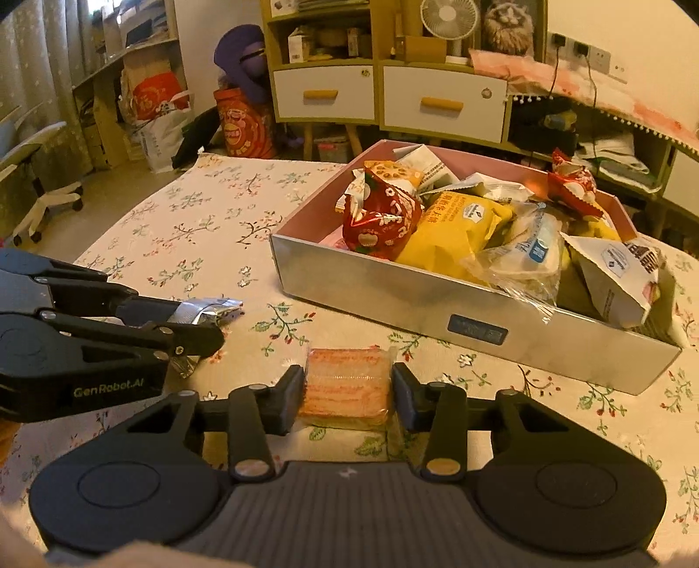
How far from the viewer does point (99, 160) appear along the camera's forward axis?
1638mm

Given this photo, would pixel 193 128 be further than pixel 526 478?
Yes

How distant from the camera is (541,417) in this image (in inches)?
2.78

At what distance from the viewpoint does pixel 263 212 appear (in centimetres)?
30.3

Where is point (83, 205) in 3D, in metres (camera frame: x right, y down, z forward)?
(-1.443, -0.509, 1.300)

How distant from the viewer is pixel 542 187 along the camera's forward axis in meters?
0.261

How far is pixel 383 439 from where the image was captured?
0.142 meters

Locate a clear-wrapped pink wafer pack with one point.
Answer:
(345, 388)

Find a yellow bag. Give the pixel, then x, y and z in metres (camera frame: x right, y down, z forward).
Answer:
(454,231), at (0.062, -0.038, 0.178)

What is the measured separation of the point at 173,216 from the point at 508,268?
337 mm

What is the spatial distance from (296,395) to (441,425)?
0.203ft

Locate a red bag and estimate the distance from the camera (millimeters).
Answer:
[380, 223], 168 millimeters

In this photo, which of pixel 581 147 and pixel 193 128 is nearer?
pixel 581 147

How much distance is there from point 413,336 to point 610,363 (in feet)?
0.390

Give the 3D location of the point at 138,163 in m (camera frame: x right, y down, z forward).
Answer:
(-1.292, -0.835, 1.594)

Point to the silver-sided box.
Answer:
(437, 306)

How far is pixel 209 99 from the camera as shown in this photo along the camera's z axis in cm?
130.9

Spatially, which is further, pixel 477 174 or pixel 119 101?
pixel 119 101

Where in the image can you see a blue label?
(539, 252)

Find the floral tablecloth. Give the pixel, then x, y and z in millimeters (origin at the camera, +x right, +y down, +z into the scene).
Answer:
(196, 226), at (-152, -72, 301)

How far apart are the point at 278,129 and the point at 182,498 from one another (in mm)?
1341

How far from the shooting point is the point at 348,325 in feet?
0.645

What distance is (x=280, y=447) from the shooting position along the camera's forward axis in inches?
5.66
